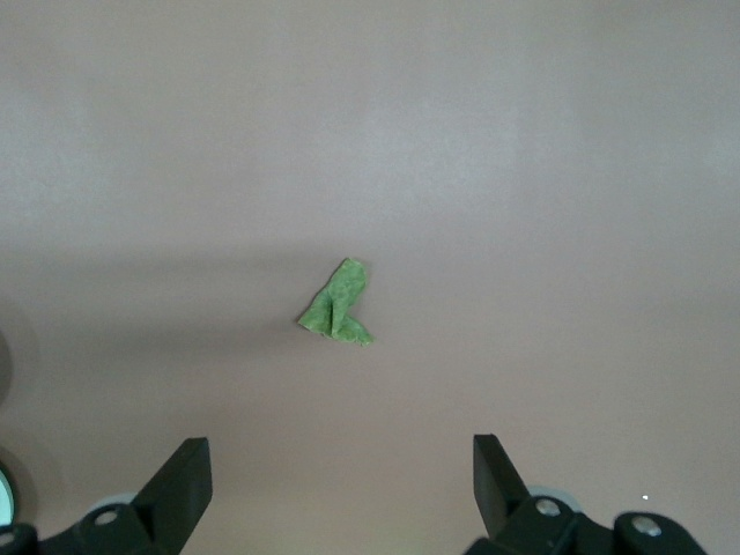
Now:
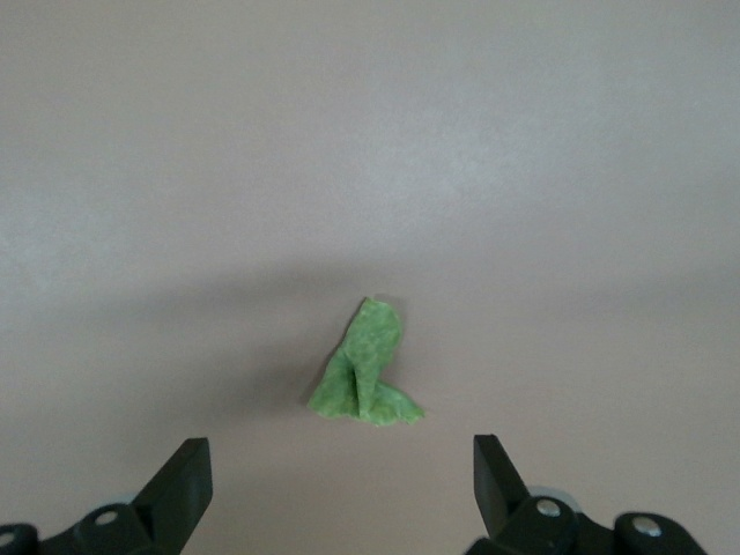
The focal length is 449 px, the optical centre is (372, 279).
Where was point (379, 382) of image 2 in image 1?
[346, 315]
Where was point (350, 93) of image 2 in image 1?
[357, 123]
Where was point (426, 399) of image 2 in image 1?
[376, 330]
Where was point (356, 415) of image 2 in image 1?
[329, 334]
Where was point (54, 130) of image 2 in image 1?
[157, 114]
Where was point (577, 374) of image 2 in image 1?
[475, 327]
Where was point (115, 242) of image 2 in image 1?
[185, 195]
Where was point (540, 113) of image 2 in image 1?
[475, 157]
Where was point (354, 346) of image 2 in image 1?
[334, 287]
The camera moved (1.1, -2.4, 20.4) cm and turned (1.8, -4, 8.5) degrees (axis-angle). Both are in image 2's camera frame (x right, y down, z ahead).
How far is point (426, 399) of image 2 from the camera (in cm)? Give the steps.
Same point in image 1: (376, 330)
Lens distortion: small
With the camera's turn undone = (376, 330) rotated by (-1.8, 4, -8.5) degrees = (416, 341)
Shift in y = 341 - 399 = -58 px
Pixels from centre = 341 - 279 = 62 px
Depth = (focal length · move down - pixels from centre · move ahead) / shift = (449 · (-2.4) - 62 · 20.4) / (-58) = (-1077.6 - 1264.8) / (-58) = -2342.4 / (-58) = 40.4 cm
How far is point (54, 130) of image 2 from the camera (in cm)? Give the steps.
Same point in image 1: (157, 114)
Lens distortion: small
With the camera's turn undone = (157, 114) rotated by (-1.8, 4, -8.5) degrees = (176, 164)
Shift in x = 176 - 54 = 122 px
Pixels from centre = 176 - 372 = -196 px
Depth = (focal length · move right - pixels from centre · move ahead) / shift = (449 · 1.1 - (-196) · 20.4) / 122 = (493.9 - (-3998.4)) / 122 = 4492.3 / 122 = 36.8 cm
